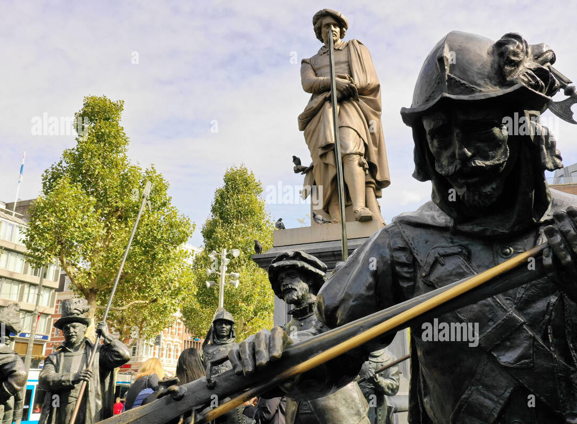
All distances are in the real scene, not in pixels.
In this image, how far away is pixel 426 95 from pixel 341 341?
0.93m

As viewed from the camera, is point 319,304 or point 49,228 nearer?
point 319,304

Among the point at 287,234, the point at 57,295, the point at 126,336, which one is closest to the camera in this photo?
the point at 287,234

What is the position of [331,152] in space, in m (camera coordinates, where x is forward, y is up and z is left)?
(8.56, 0.94, -0.69)

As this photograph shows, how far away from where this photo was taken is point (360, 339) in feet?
5.21

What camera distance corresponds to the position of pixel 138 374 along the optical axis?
8.16m

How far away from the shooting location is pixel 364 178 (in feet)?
28.1

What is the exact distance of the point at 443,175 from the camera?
1.98m

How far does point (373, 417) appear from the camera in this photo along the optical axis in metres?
5.16

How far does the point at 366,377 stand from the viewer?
4.73 m

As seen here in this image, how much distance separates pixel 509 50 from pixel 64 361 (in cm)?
770

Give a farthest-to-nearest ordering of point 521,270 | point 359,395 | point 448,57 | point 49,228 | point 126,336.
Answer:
point 126,336, point 49,228, point 359,395, point 448,57, point 521,270

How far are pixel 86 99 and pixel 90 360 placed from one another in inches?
786

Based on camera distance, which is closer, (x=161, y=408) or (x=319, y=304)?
(x=161, y=408)

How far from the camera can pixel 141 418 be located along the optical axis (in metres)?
1.59

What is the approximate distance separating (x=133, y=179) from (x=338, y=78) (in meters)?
16.6

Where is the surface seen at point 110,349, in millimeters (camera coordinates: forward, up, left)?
(7565, -1951, 2521)

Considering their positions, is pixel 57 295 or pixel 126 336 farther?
pixel 57 295

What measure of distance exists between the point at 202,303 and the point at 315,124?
73.4 feet

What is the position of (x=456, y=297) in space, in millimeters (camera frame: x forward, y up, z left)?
(1552, -250, -491)

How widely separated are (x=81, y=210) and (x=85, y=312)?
1431 cm

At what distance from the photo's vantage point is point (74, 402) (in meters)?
7.38

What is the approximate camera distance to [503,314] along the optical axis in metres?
1.85
